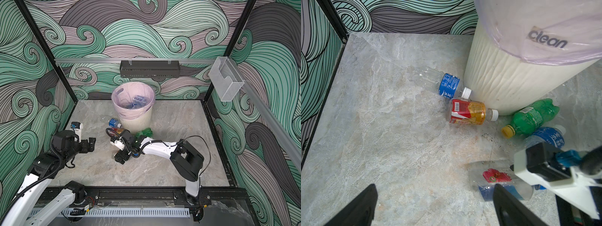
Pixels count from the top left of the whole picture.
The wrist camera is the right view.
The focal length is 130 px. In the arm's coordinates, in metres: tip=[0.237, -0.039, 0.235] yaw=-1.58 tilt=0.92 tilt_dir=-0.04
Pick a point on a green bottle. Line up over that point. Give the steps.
Green bottle: pixel (530, 118)
Going straight down, the gripper lands at: (430, 185)
Error right in the image ≈ 0.256 m
Error up in the image ≈ 0.139 m
Image right, in the arm's axes = (cos(yaw), sin(yaw)) = (cos(-1.58), sin(-1.58)) = (-0.009, -1.000)
Image up, in the arm's axes = (-sin(yaw), cos(yaw)) = (1.000, -0.009)
Move = error right × image right + error up × image up = 0.256 × (-0.009, -1.000) + 0.139 × (1.000, -0.009) = (0.137, -0.257) m
Goal = tip + move = (0.237, -0.039) + (0.137, -0.257) = (0.374, -0.296) m
Distance to move = √(0.137² + (-0.257)²) = 0.291 m
Lined up already (within 0.02 m)? 0.291 ≥ 0.02, so no
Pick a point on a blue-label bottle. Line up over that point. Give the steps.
Blue-label bottle: pixel (449, 86)
Going straight down, the gripper lands at: (430, 185)
Error right in the image ≈ 0.050 m
Error up in the image ≈ 0.229 m
Image right, in the arm's axes = (cos(yaw), sin(yaw)) = (cos(-1.58), sin(-1.58)) = (-0.009, -1.000)
Image up, in the arm's axes = (-sin(yaw), cos(yaw)) = (1.000, -0.009)
Move = error right × image right + error up × image up = 0.050 × (-0.009, -1.000) + 0.229 × (1.000, -0.009) = (0.229, -0.052) m
Goal = tip + move = (0.237, -0.039) + (0.229, -0.052) = (0.466, -0.091) m
Distance to move = √(0.229² + (-0.052)²) = 0.235 m
Lined up already (within 0.02 m)? 0.235 ≥ 0.02, so no
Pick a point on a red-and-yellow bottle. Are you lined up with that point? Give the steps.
Red-and-yellow bottle: pixel (468, 114)
Going straight down, the gripper lands at: (430, 185)
Error right in the image ≈ 0.096 m
Error up in the image ≈ 0.151 m
Image right, in the arm's axes = (cos(yaw), sin(yaw)) = (cos(-1.58), sin(-1.58)) = (-0.009, -1.000)
Image up, in the arm's axes = (-sin(yaw), cos(yaw)) = (1.000, -0.009)
Move = error right × image right + error up × image up = 0.096 × (-0.009, -1.000) + 0.151 × (1.000, -0.009) = (0.150, -0.097) m
Goal = tip + move = (0.237, -0.039) + (0.150, -0.097) = (0.387, -0.136) m
Distance to move = √(0.150² + (-0.097)²) = 0.179 m
Lined up (within 0.02 m)? 0.179 ≥ 0.02, so no
